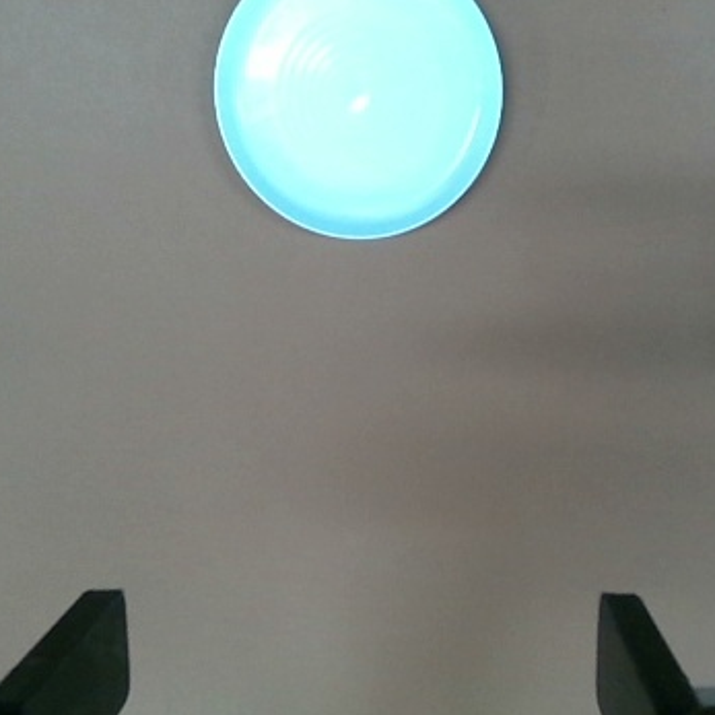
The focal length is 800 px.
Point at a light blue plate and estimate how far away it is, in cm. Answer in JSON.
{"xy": [357, 75], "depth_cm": 52.0}
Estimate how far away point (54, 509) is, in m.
0.612
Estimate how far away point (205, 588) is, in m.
0.630
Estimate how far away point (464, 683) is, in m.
0.655
